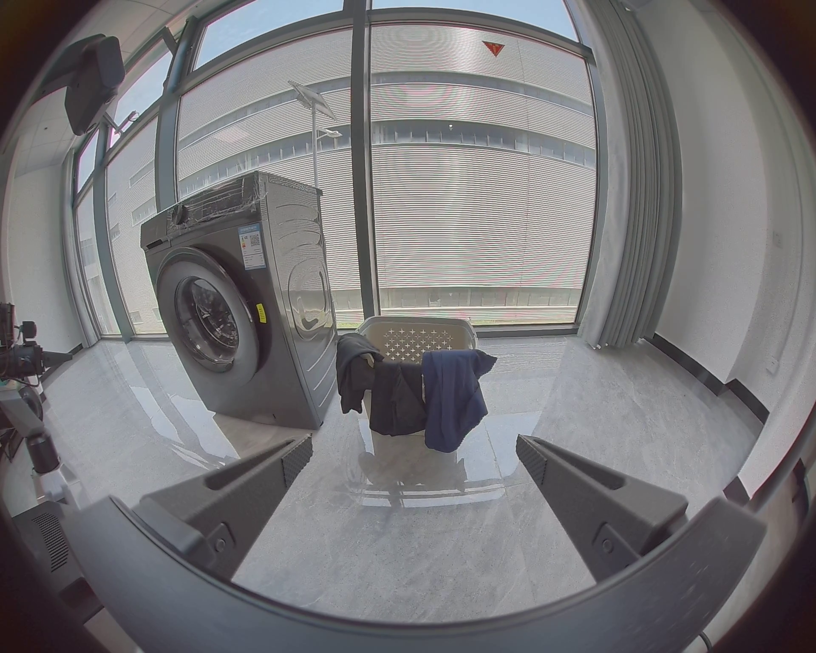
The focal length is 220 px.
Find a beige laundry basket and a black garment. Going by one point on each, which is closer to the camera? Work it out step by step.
Beige laundry basket: pixel (400, 339), depth ≈ 85.0 cm
Black garment: pixel (398, 407), depth ≈ 58.5 cm
Depths: 58.5 < 85.0
Closer: black garment
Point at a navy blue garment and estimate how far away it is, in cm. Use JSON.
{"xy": [454, 402], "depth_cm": 55.8}
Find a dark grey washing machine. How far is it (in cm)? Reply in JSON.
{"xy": [236, 257], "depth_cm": 46.9}
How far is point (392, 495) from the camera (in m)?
0.539
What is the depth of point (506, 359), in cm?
115.7
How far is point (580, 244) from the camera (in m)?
1.199
